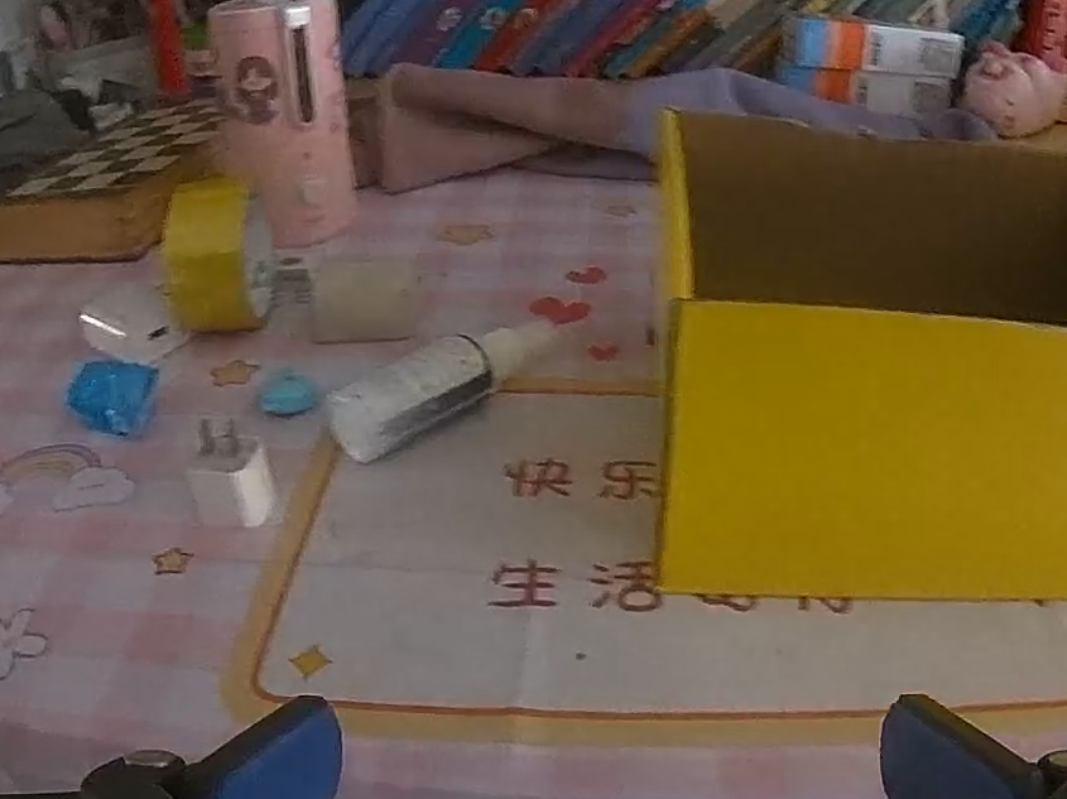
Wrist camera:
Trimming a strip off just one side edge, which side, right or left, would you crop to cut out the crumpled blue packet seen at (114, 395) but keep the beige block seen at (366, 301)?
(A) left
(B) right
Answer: (A)
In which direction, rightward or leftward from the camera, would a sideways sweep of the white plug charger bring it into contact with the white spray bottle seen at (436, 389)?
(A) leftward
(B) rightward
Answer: (B)
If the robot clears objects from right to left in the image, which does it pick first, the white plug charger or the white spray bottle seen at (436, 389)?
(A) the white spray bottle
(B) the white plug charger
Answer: (A)
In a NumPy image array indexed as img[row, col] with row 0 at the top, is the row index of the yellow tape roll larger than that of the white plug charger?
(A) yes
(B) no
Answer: (B)
